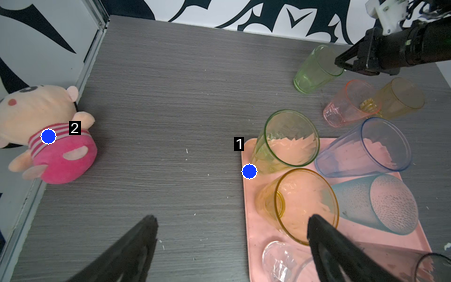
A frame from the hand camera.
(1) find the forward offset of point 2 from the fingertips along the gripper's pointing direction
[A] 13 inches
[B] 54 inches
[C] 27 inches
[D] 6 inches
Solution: [D]
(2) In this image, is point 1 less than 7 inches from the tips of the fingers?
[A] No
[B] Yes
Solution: [A]
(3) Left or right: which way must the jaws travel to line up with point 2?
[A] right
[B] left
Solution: [B]
